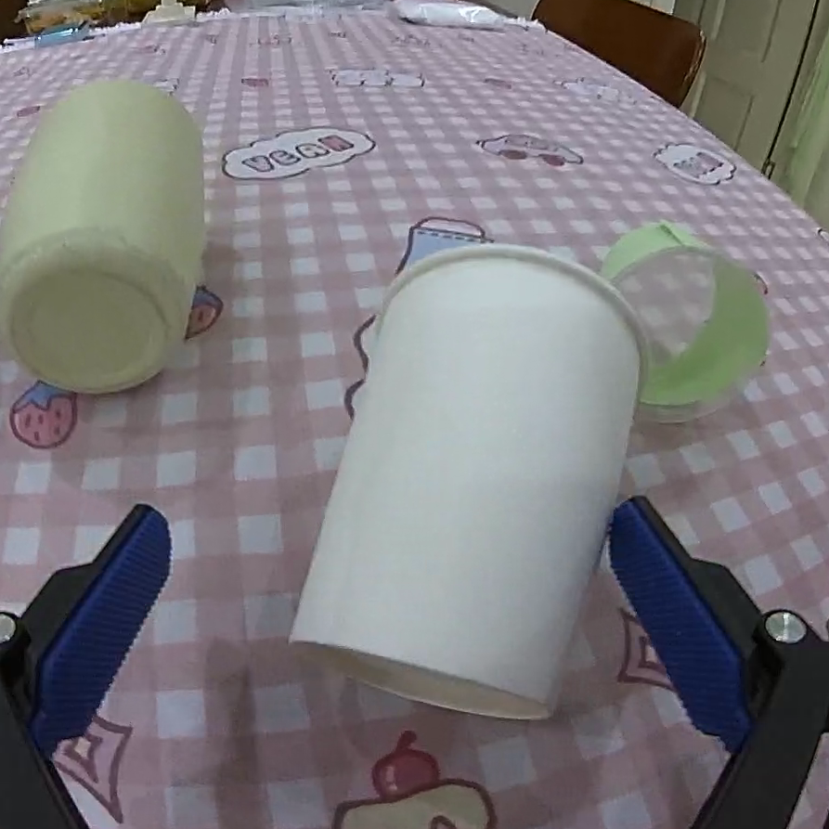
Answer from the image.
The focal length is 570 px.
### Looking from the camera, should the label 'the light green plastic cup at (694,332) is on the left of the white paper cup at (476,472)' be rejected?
Yes.

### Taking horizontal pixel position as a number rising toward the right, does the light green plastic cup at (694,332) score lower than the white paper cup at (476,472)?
No.

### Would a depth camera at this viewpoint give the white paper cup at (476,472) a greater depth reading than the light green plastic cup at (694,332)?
No.

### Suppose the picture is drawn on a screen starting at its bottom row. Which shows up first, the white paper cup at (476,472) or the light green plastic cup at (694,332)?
The white paper cup.

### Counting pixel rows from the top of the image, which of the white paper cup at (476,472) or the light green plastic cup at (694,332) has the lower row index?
The light green plastic cup.

